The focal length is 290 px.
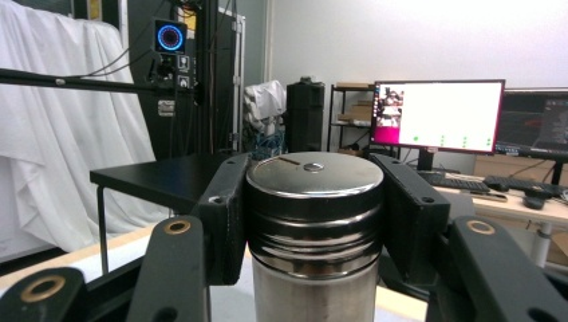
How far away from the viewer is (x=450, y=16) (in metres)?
2.63

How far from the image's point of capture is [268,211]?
79mm

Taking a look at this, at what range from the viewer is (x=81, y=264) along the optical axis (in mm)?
536

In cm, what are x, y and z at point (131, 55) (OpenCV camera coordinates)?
(-97.2, -66.7, 185.2)

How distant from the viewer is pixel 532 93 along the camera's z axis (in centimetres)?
132.9

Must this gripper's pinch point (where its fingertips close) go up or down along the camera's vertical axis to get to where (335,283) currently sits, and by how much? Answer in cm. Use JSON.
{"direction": "down", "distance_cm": 2.7}

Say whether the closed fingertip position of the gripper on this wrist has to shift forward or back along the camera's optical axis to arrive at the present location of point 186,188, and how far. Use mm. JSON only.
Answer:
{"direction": "forward", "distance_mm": 188}

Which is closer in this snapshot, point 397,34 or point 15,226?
point 15,226

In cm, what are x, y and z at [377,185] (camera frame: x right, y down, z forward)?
(2.6, 0.7, 8.1)

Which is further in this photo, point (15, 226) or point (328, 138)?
point (328, 138)

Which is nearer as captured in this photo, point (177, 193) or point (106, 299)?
point (106, 299)

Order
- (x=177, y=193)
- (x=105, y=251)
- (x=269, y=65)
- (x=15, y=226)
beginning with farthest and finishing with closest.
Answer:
(x=269, y=65)
(x=15, y=226)
(x=105, y=251)
(x=177, y=193)

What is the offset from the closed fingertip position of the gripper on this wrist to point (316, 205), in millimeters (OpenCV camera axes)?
(0, 5, -37)

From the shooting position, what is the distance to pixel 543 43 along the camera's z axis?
234.6cm

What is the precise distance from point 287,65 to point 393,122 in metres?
2.20

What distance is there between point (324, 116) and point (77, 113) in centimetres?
239.4

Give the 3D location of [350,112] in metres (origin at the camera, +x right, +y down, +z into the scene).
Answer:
(0.738, -0.533, 3.235)

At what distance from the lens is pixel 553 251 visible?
1.96m

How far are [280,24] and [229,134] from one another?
5.586 ft

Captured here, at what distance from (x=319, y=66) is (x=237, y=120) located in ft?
4.05

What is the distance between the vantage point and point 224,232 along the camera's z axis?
7.2 cm

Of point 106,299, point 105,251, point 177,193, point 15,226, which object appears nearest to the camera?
point 106,299

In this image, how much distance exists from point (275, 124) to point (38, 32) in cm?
166.9

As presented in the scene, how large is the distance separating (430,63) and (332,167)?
3147 millimetres

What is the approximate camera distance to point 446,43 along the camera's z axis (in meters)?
2.67

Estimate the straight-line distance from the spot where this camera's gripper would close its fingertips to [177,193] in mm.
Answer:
203

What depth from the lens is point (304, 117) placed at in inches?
100.10
